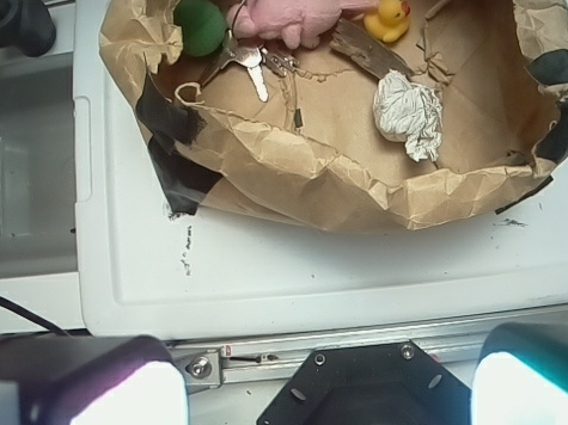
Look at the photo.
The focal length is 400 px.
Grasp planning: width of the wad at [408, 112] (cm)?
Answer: roughly 4.5 cm
